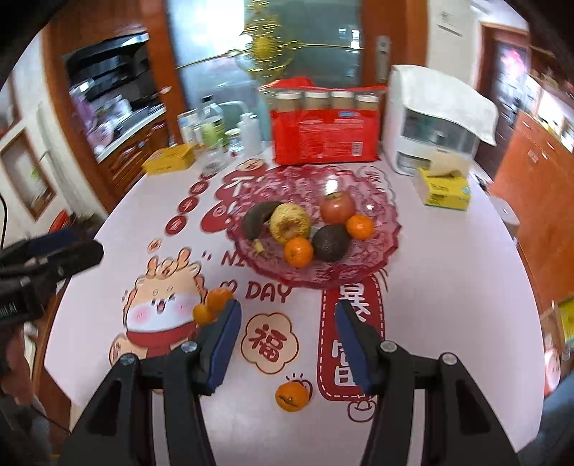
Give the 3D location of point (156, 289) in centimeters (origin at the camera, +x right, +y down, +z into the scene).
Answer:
(-24.0, 7.7, 34.5)

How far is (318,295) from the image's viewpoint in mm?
325

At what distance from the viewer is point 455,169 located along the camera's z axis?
38.3cm

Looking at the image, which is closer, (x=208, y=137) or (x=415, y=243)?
(x=415, y=243)

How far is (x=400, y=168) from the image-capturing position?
0.50m

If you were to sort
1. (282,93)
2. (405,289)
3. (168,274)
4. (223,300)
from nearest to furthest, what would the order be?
(223,300)
(405,289)
(168,274)
(282,93)

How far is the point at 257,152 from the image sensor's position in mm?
611

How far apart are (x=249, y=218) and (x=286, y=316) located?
6.27 inches

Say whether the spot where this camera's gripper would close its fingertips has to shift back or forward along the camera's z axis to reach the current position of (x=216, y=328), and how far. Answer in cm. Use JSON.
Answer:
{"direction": "back", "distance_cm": 4.1}

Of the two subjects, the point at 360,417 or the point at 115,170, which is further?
the point at 115,170

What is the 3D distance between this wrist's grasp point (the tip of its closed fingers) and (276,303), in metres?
0.20

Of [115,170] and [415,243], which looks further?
[115,170]

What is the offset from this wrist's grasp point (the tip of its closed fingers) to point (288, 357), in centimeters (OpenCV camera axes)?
(0.0, 11.3, 14.0)

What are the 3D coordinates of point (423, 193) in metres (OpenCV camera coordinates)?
(0.318, -0.127, 0.434)

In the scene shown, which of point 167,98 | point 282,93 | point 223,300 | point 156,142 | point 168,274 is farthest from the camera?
point 156,142

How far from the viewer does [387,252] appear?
284 mm

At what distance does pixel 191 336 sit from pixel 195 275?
0.369 ft

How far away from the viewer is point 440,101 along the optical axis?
31.4cm

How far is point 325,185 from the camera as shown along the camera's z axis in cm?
42.5

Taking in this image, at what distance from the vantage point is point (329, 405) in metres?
0.22

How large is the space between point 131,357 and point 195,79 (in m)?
0.81

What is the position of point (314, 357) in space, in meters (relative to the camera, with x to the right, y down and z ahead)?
(0.036, 0.148, 0.267)

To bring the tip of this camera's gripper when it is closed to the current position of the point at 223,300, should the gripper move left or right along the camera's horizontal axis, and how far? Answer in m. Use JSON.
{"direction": "left", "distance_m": 0.092}

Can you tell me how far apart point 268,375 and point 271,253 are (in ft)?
0.60

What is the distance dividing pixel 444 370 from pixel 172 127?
909 mm

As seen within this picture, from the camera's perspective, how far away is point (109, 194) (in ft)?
3.36

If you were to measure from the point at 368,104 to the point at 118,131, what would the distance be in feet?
5.19
